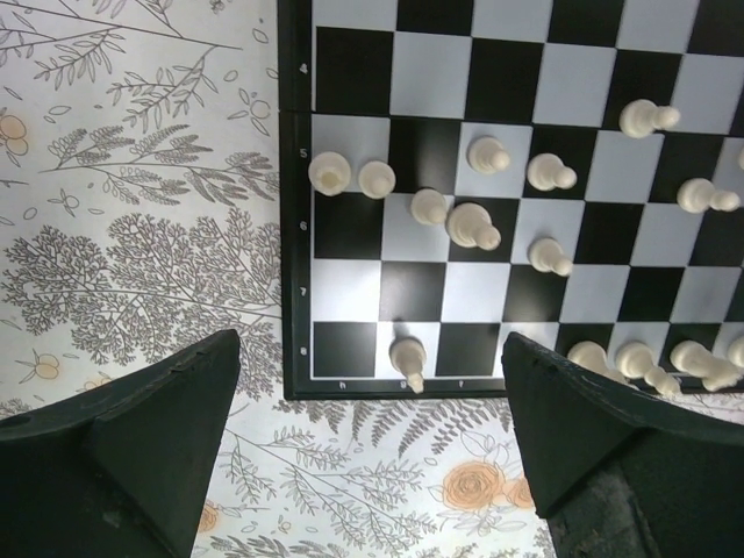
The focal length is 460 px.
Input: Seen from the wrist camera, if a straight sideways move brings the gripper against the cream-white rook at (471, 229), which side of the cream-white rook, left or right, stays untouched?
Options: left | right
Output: right
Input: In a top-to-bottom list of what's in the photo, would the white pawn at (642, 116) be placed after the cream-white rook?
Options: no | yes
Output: no
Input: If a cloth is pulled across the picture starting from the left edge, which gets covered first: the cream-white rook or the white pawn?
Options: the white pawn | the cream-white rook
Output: the cream-white rook
